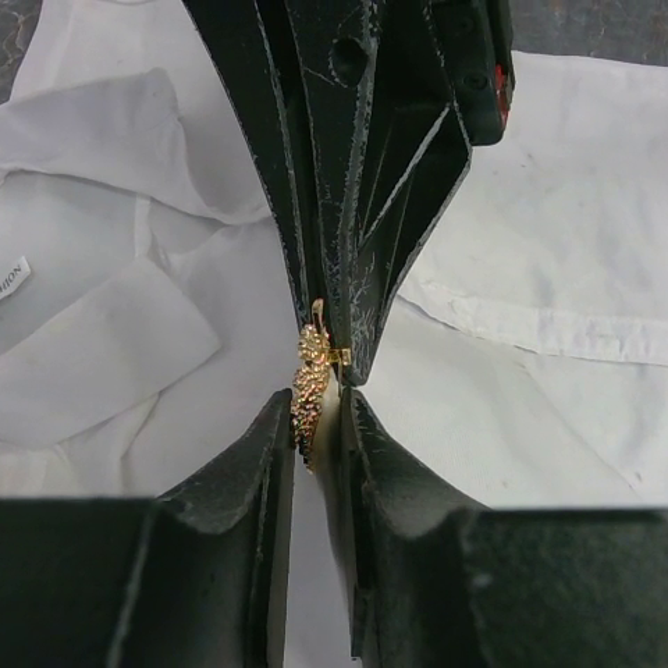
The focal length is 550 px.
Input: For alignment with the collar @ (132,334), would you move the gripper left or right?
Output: left
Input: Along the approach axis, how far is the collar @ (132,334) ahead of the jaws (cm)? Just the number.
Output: 7.8
